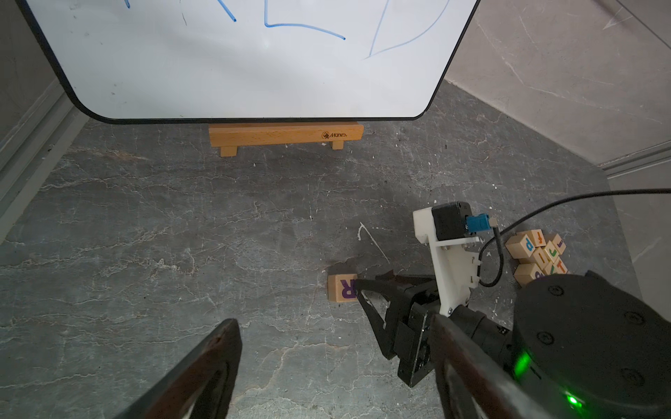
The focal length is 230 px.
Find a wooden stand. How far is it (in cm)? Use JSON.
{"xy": [229, 136], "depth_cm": 25.5}
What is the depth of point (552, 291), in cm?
13.4
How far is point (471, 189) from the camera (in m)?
0.454
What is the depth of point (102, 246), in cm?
23.3
